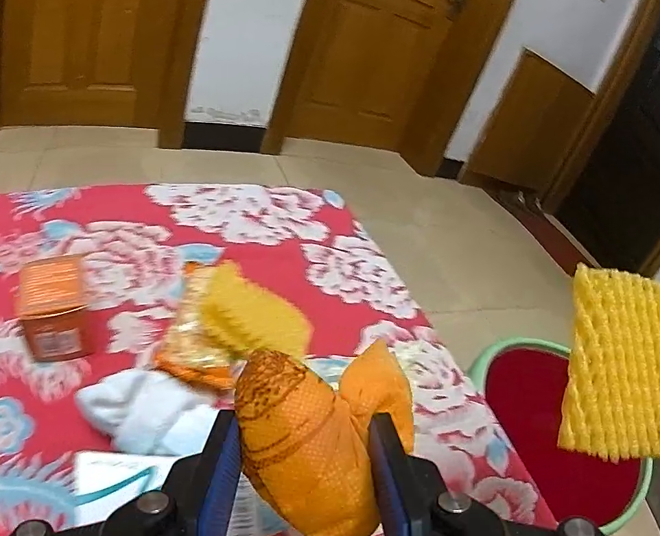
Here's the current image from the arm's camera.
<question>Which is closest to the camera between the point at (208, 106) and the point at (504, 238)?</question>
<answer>point at (208, 106)</answer>
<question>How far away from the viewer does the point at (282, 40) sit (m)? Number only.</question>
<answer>1.50</answer>
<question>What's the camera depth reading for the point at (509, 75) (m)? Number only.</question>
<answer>1.94</answer>
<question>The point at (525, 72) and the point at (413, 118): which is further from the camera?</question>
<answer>point at (413, 118)</answer>
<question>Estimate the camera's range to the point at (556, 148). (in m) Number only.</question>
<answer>2.34</answer>
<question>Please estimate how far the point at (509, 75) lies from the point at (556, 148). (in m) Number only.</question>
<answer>0.67</answer>
